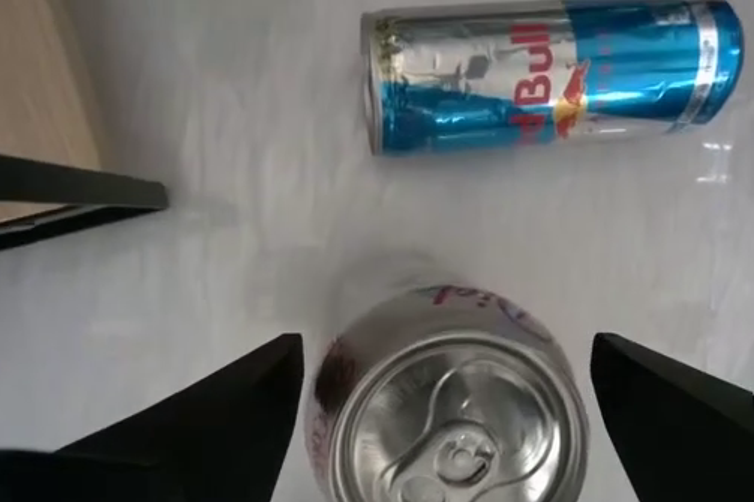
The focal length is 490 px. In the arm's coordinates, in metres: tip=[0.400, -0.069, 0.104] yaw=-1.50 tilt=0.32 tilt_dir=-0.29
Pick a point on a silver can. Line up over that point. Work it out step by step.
Silver can: pixel (448, 420)
Spot straight below the gripper: (443, 353)
Error right in the image ~ -0.002 m
Error up in the image ~ -0.011 m
Image right, in the arm's axes = (cos(yaw), sin(yaw)) = (cos(-1.50), sin(-1.50)) = (0.071, -0.997)
Image up, in the arm's axes = (-sin(yaw), cos(yaw)) = (0.997, 0.071)
Move = error right * image right + error up * image up = -0.002 * (0.071, -0.997) + (-0.011) * (0.997, 0.071) = (-0.011, 0.001) m
Goal = tip + move = (0.400, -0.069) + (-0.011, 0.001) = (0.389, -0.068) m
Distance to move = sqrt((-0.011)**2 + 0.001**2) = 0.011 m
Lined up already (within 0.02 m)? 0.011 < 0.02, so yes
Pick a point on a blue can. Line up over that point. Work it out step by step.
Blue can: pixel (495, 75)
Spot straight below the gripper: (443, 353)
Error right in the image ~ 0.029 m
Error up in the image ~ 0.081 m
Image right, in the arm's axes = (cos(yaw), sin(yaw)) = (cos(-1.50), sin(-1.50)) = (0.071, -0.997)
Image up, in the arm's axes = (-sin(yaw), cos(yaw)) = (0.997, 0.071)
Move = error right * image right + error up * image up = 0.029 * (0.071, -0.997) + 0.081 * (0.997, 0.071) = (0.083, -0.023) m
Goal = tip + move = (0.400, -0.069) + (0.083, -0.023) = (0.483, -0.092) m
Distance to move = sqrt(0.083**2 + (-0.023)**2) = 0.086 m
Lined up already (within 0.02 m)? 0.086 >= 0.02, so no
